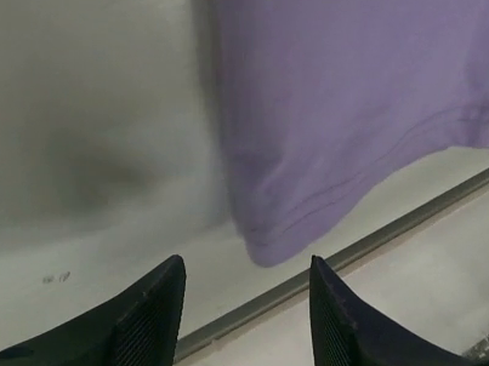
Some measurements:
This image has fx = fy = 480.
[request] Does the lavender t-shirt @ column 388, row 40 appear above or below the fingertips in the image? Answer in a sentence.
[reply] In the image, the lavender t-shirt @ column 388, row 40 is above the fingertips.
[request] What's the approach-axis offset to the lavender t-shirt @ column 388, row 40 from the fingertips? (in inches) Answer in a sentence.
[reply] Only counting the approach direction, the lavender t-shirt @ column 388, row 40 is forward of the fingertip plane by 2.7 inches.
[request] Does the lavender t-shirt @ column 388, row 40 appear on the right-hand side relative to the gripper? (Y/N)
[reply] Y
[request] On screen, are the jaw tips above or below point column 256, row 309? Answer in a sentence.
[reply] The jaw tips appear above point column 256, row 309 in the image.
